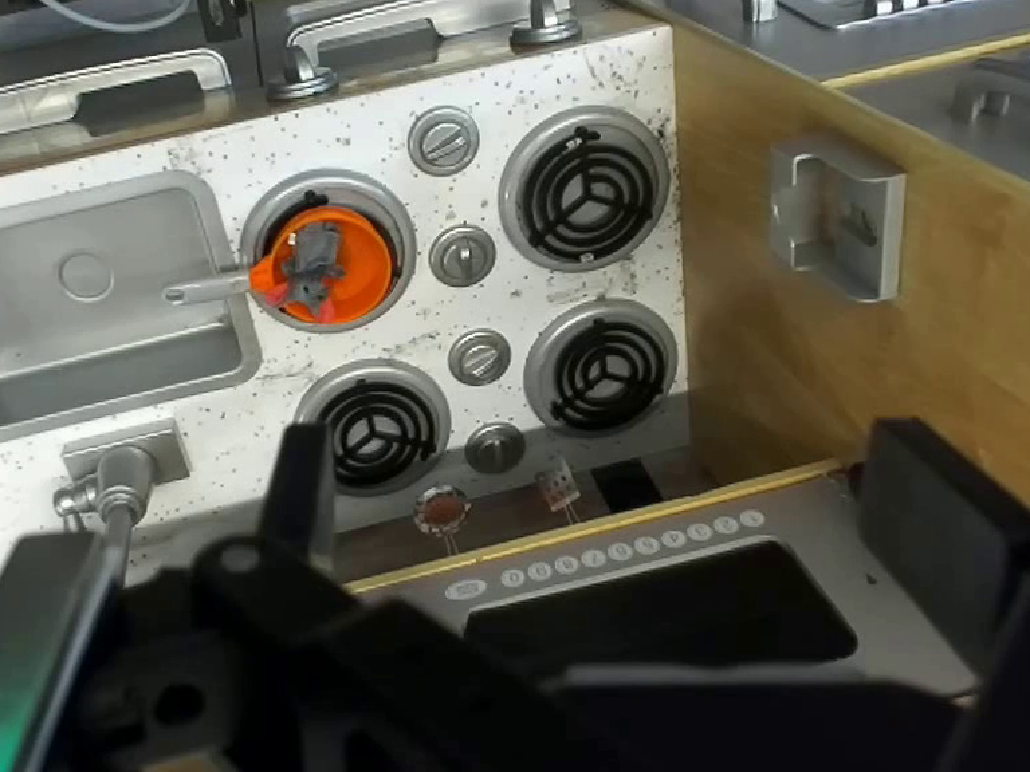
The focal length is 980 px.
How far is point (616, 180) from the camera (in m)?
0.751
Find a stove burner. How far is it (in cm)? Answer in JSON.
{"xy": [606, 371], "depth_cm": 83.7}
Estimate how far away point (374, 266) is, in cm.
73.6
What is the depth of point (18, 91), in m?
0.777
